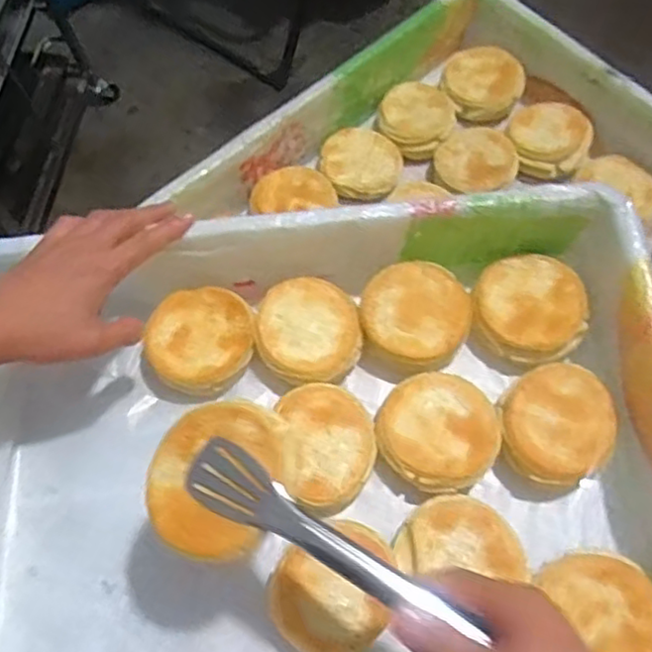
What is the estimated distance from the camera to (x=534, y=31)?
84.0cm

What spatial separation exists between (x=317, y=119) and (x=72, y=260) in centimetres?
40.1

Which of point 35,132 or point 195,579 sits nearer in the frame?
point 195,579

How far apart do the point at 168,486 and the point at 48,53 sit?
168.4cm

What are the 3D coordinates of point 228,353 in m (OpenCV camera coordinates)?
(-0.088, 0.025, 0.591)

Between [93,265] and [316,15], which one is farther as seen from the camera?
[316,15]

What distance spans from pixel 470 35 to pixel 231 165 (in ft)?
1.304

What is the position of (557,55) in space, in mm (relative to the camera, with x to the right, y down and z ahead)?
(292, -340, 827)

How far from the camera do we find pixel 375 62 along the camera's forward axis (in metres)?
0.817

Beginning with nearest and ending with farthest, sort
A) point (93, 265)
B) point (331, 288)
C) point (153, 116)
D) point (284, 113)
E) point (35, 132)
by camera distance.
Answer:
point (93, 265)
point (331, 288)
point (284, 113)
point (35, 132)
point (153, 116)

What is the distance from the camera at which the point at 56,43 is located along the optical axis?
175.8cm

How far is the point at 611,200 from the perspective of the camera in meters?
0.555

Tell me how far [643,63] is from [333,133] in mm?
1621

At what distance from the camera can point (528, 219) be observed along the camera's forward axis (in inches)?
22.55

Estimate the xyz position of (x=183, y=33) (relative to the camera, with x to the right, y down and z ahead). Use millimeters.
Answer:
(-487, -1004, 2248)

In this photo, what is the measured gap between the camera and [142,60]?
225.9 cm

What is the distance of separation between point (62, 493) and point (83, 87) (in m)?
1.601

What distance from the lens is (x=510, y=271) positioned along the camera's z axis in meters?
0.614

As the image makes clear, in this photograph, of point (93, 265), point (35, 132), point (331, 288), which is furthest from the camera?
point (35, 132)

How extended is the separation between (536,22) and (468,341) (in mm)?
467

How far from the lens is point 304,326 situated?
0.594 m

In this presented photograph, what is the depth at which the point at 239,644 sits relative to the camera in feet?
1.781
